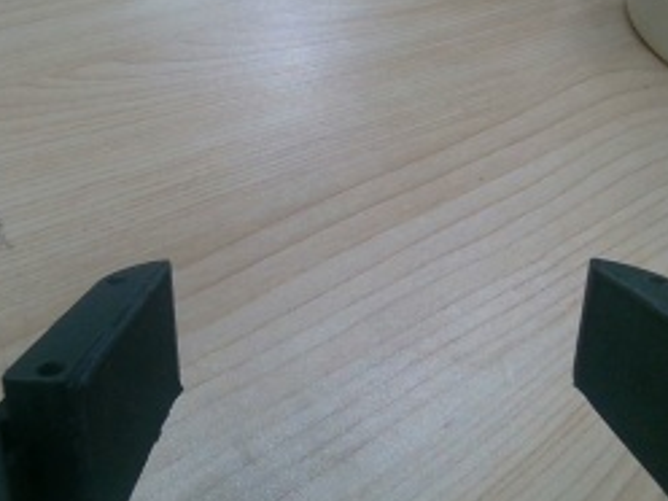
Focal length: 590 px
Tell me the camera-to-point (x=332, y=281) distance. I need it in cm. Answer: Approx. 18.4 centimeters.
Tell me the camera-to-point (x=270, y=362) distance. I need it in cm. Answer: Approx. 16.5 centimeters.
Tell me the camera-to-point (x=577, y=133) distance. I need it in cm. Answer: Approx. 24.5 centimeters.
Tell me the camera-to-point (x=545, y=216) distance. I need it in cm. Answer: Approx. 21.3 centimeters.
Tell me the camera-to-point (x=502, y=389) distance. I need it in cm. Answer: Approx. 16.9 centimeters.
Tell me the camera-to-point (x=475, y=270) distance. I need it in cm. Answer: Approx. 19.4 centimeters.
